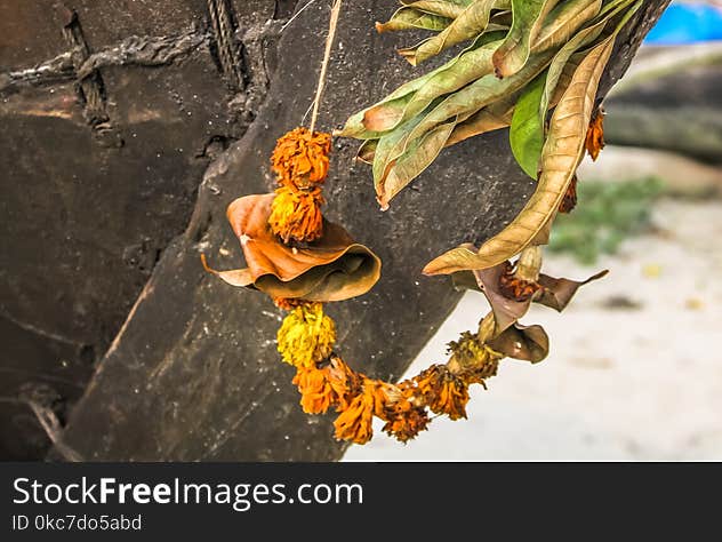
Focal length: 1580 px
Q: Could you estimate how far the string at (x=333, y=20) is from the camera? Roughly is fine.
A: Around 133 cm.
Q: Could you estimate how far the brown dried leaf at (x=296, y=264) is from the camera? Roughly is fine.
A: Around 128 cm.
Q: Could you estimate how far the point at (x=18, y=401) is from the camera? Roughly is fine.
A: Around 176 cm.
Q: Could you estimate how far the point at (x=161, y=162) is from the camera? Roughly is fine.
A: Around 155 cm.
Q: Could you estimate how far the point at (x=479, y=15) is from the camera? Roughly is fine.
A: Around 123 cm.
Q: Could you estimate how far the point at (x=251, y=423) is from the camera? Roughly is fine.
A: Around 155 cm.
